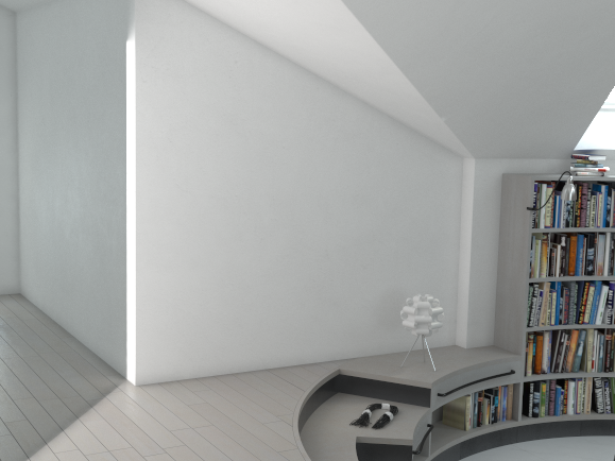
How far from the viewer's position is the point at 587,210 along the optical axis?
23.6 ft

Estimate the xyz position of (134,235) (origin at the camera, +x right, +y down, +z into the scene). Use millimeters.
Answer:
(-1101, 31, 6029)

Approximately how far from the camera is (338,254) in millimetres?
6767

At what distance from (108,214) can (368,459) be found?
2410 mm

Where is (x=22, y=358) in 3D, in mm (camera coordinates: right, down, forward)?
(-2021, 910, 6747)

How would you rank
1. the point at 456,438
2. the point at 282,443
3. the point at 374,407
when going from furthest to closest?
the point at 456,438 > the point at 374,407 > the point at 282,443

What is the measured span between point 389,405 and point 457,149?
6.57 ft

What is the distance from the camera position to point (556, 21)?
552cm

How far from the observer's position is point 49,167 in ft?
25.8

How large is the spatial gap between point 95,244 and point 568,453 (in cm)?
383

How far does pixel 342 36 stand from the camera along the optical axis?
540cm

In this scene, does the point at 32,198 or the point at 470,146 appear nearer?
the point at 470,146

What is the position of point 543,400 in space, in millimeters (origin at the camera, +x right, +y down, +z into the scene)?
(1837, 1328, 7272)

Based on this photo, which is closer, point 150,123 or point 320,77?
point 150,123

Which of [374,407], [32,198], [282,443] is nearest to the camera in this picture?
[282,443]

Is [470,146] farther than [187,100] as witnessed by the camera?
Yes

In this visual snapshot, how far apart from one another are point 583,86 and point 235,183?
2469mm

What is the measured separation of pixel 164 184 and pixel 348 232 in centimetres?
145

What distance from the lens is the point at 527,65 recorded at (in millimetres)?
5930

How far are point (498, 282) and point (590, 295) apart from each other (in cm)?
71

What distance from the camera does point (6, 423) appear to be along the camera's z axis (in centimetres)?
538

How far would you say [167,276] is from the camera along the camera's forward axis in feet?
20.2

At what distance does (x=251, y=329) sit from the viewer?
650 cm
